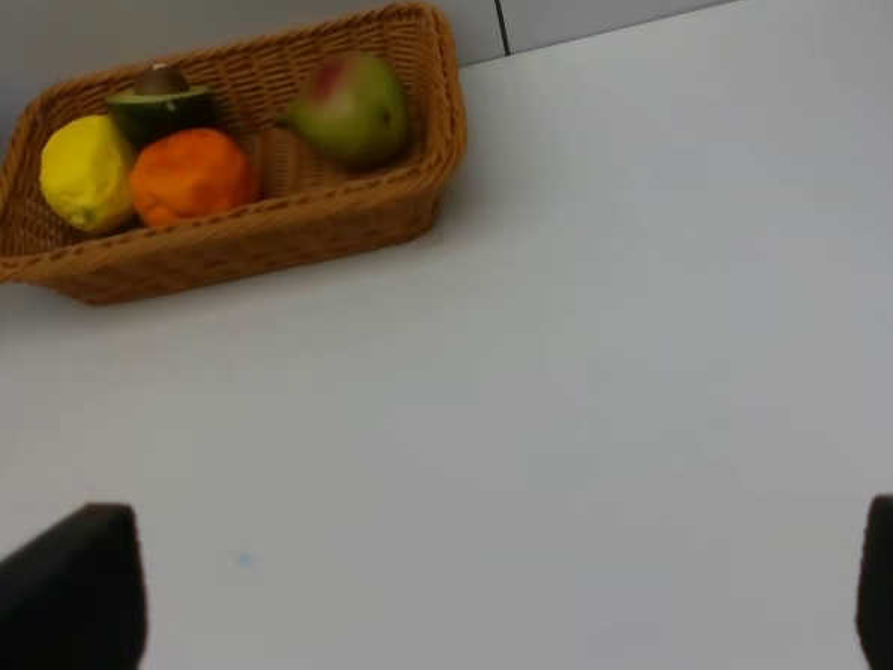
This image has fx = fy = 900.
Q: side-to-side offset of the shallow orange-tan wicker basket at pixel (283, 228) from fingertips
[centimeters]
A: Maybe 11.1 cm left.
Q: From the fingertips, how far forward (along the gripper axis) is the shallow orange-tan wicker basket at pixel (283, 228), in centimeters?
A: 38.5 cm more.
